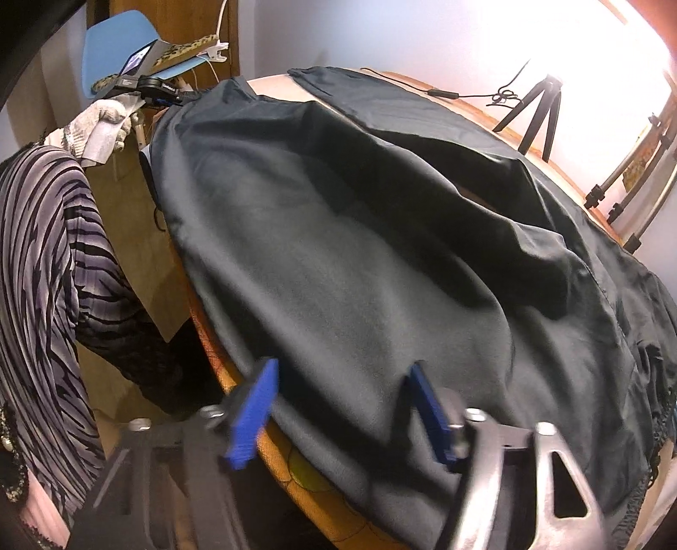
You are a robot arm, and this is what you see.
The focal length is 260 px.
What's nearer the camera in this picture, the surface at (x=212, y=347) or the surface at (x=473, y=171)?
Of the surface at (x=212, y=347) and the surface at (x=473, y=171), the one in front from the camera's view is the surface at (x=212, y=347).

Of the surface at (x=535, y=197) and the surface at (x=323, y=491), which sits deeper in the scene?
Of the surface at (x=535, y=197) and the surface at (x=323, y=491), the one sitting further away is the surface at (x=535, y=197).

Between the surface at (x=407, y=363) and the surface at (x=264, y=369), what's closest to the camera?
Of the surface at (x=407, y=363) and the surface at (x=264, y=369), nearest the camera position is the surface at (x=264, y=369).

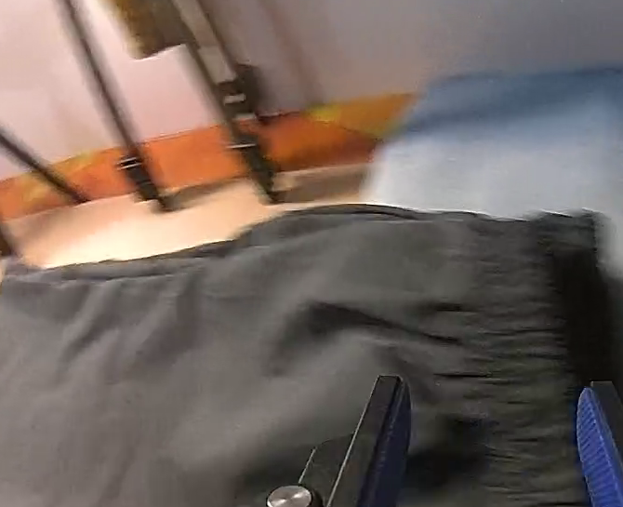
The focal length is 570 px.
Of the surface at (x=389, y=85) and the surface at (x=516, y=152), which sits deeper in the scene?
Of the surface at (x=389, y=85) and the surface at (x=516, y=152), the one sitting further away is the surface at (x=389, y=85).

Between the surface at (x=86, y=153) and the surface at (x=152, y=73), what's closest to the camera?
Of the surface at (x=86, y=153) and the surface at (x=152, y=73), nearest the camera position is the surface at (x=152, y=73).

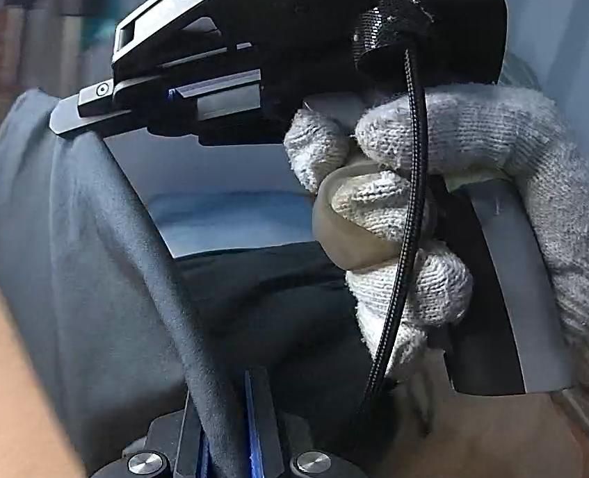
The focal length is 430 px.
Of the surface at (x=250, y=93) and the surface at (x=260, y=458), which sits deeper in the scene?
Of the surface at (x=250, y=93) and the surface at (x=260, y=458), the one sitting further away is the surface at (x=250, y=93).

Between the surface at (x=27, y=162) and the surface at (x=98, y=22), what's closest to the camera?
Of the surface at (x=27, y=162) and the surface at (x=98, y=22), nearest the camera position is the surface at (x=27, y=162).

